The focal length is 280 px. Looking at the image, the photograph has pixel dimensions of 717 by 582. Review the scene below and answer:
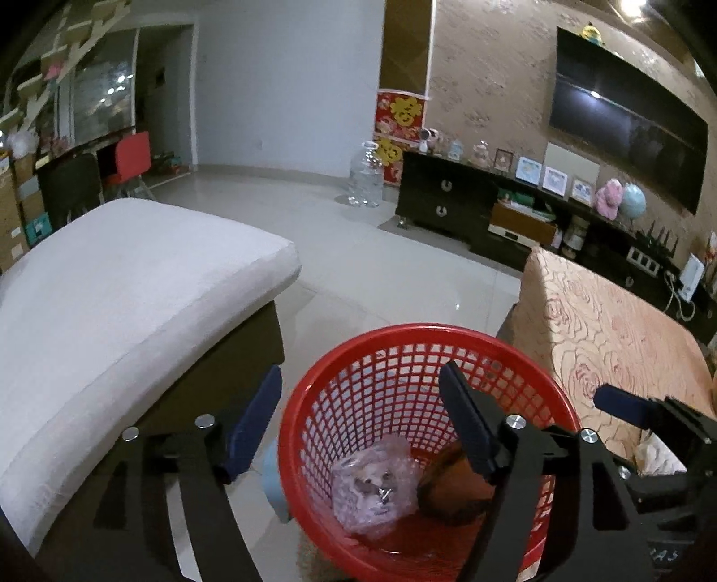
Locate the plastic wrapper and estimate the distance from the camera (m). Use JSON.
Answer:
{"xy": [374, 488], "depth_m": 0.195}

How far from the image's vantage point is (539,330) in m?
0.372

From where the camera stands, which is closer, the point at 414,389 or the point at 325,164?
the point at 414,389

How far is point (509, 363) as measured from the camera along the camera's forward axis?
0.686 ft

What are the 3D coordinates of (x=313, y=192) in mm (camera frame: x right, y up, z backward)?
(-343, 793, -1956)

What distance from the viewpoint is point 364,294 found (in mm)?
1029

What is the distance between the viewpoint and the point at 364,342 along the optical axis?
0.220 m

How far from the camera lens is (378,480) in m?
0.201

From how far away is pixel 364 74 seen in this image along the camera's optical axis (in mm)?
1460

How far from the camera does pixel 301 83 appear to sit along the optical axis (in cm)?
168.0

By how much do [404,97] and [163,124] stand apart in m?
3.456

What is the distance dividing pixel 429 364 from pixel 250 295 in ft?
0.835

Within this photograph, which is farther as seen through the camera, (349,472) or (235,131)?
(235,131)

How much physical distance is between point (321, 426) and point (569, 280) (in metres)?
0.553

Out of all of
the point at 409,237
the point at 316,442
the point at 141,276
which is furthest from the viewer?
the point at 409,237

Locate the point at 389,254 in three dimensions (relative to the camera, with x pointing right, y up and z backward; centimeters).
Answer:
(14.2, 20.5, -127.8)

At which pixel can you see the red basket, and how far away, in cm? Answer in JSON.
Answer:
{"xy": [426, 354], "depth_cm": 23.9}

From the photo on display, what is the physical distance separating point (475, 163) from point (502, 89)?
0.621 metres

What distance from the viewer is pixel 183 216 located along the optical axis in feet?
1.515
